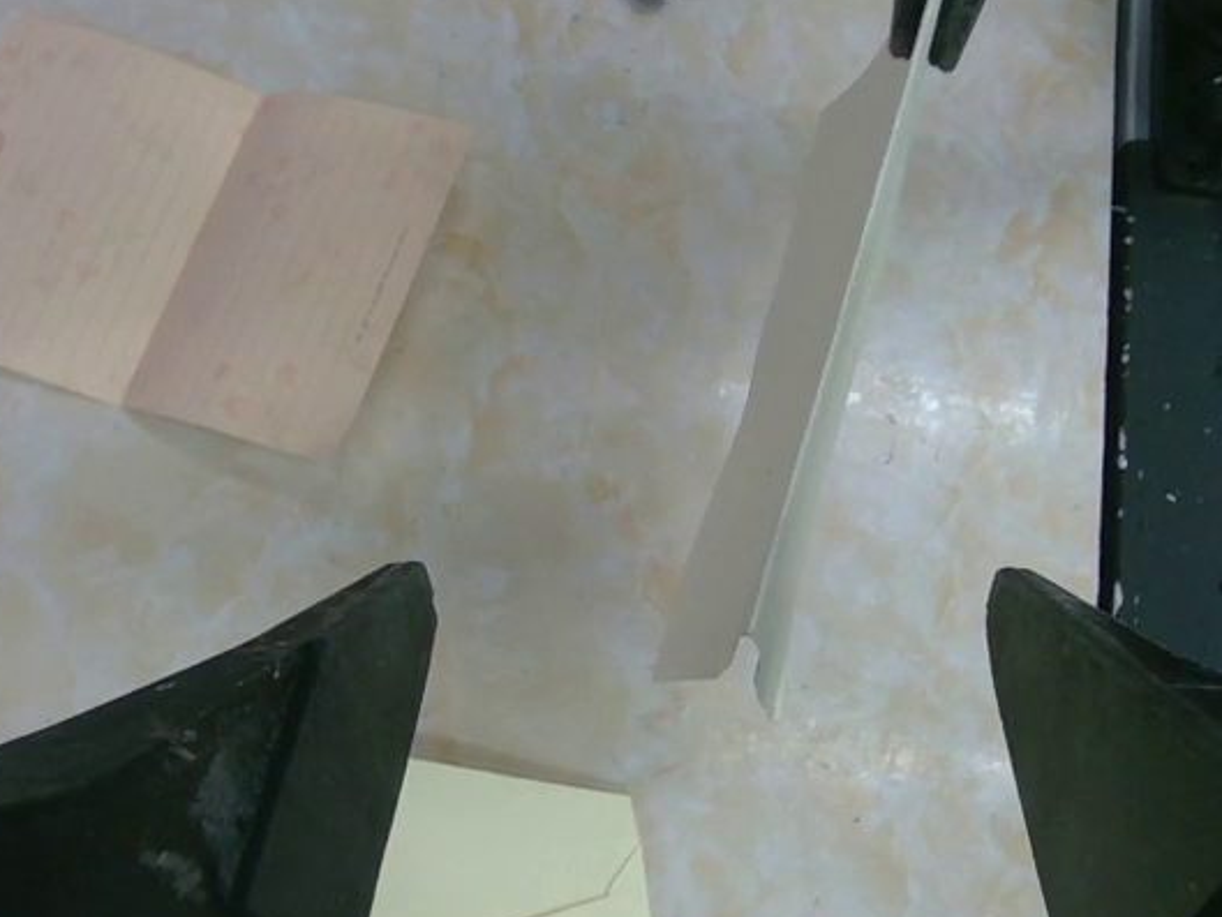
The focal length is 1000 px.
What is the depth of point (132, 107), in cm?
39.6
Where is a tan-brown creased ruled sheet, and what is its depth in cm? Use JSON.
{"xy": [158, 245], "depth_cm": 38.9}
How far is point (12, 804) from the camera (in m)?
0.06
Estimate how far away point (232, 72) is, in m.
0.41
